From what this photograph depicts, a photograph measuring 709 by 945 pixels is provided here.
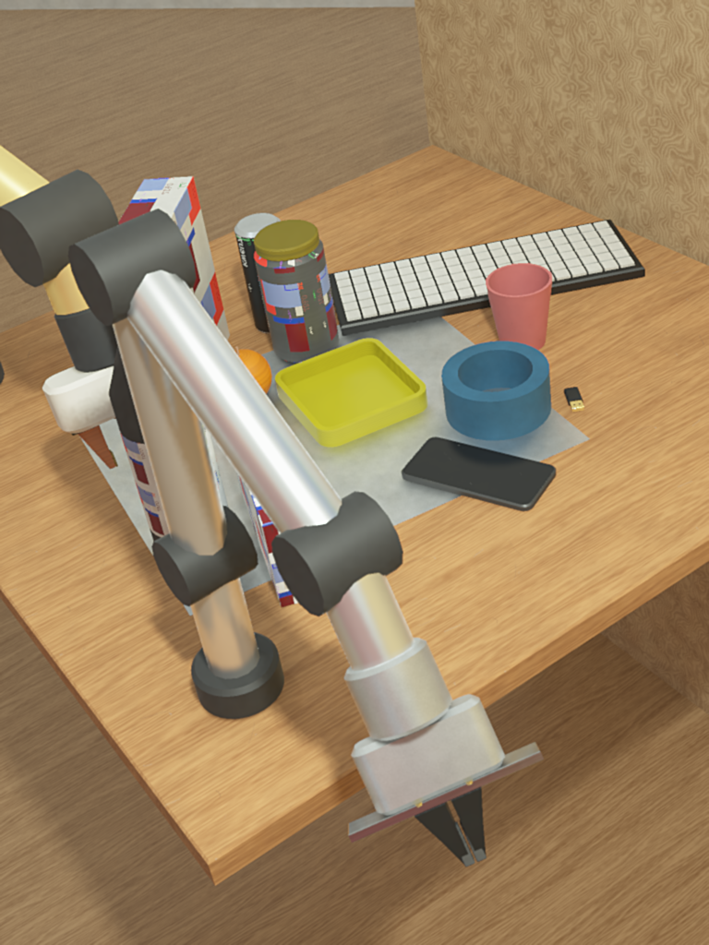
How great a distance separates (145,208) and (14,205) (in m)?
0.272

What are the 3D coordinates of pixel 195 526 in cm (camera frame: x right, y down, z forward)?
(-11.6, 3.9, 95.0)

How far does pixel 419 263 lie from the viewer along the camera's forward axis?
1.578 m

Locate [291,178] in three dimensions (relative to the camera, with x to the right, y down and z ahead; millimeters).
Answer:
(-176, -820, 3641)

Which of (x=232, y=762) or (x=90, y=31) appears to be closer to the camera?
(x=232, y=762)

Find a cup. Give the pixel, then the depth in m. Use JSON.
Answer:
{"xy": [521, 310], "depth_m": 1.381}

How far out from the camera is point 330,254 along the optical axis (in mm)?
1663

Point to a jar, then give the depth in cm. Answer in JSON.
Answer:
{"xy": [295, 290], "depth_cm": 140.5}

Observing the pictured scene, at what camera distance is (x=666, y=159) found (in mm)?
1500

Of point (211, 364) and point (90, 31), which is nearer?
point (211, 364)

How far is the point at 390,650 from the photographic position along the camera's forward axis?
790 millimetres

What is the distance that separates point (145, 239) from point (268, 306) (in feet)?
2.054

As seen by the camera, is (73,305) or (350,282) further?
(350,282)

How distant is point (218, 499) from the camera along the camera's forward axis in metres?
0.956

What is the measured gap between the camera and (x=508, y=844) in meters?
1.829

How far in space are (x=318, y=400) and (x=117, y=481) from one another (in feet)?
0.756

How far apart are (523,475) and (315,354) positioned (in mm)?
325

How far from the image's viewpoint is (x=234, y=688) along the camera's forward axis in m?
1.042

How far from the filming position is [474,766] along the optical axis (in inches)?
31.58
